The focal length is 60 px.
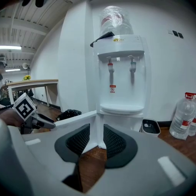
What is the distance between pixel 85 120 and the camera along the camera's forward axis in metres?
0.305

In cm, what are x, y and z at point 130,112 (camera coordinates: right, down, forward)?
(16.1, 7.4, 25.9)

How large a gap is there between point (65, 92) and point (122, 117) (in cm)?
73.8

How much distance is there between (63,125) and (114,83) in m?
0.328

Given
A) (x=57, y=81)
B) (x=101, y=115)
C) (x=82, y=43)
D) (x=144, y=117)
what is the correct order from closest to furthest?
1. (x=144, y=117)
2. (x=101, y=115)
3. (x=82, y=43)
4. (x=57, y=81)

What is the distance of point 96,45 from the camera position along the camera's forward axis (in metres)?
0.251

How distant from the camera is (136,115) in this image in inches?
10.34

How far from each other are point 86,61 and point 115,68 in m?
0.377

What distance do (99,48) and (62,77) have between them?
2.176 ft

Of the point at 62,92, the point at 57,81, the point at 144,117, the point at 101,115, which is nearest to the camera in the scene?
the point at 144,117

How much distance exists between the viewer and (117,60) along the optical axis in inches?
10.38

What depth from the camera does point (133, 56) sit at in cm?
22.4

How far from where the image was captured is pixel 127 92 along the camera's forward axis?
0.286 meters

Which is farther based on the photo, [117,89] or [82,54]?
[82,54]

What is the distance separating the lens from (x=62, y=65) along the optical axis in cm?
63.8

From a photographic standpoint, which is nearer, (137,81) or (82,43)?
(137,81)

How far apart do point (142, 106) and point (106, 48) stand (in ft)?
1.157

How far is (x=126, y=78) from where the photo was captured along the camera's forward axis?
0.273 metres

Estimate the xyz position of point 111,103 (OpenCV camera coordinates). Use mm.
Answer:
(80, 31, 333)

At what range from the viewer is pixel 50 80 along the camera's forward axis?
2.932 feet

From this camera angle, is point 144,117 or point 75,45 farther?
point 75,45

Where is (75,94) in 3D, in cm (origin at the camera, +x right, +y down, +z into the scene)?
(-25.9, -3.2, 64.1)

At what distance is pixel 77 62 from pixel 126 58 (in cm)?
49.7
